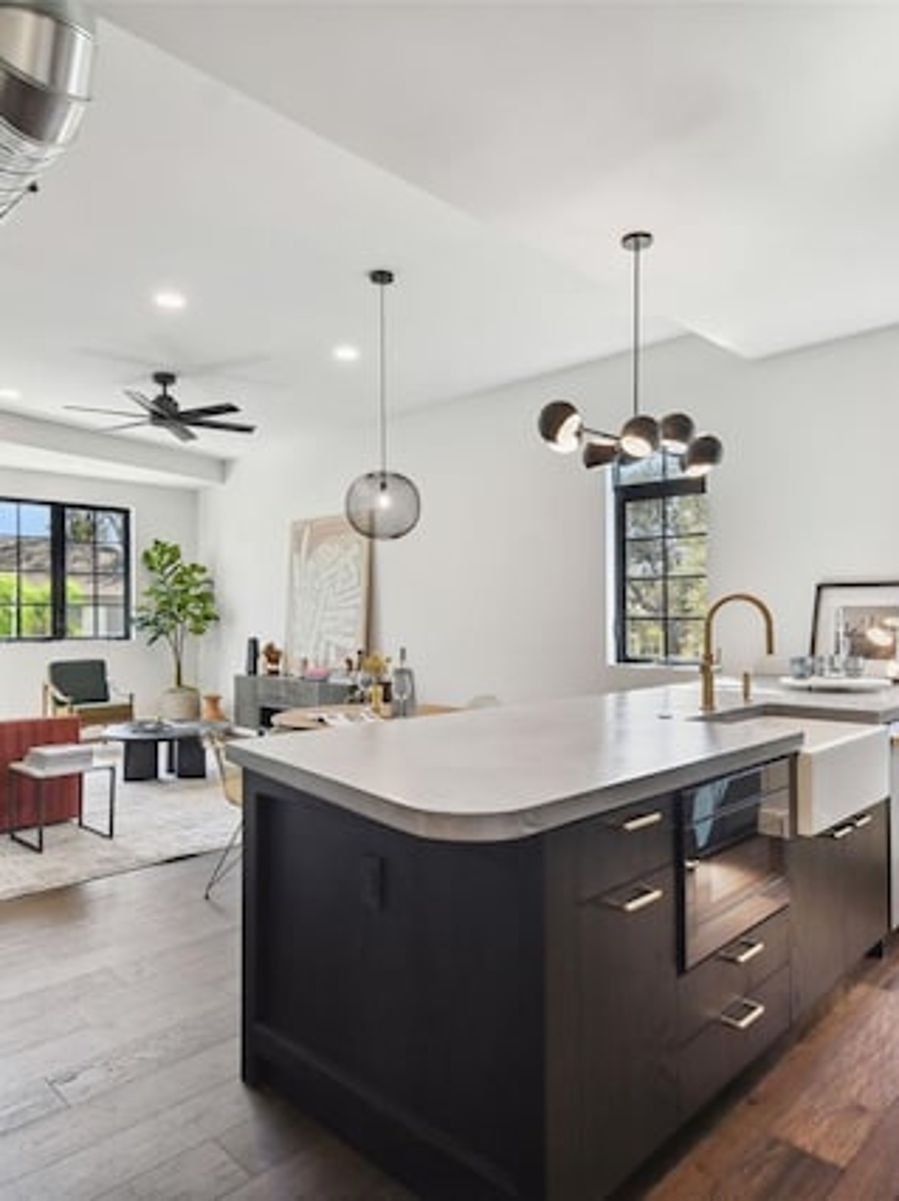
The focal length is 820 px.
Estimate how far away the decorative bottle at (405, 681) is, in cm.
452.3
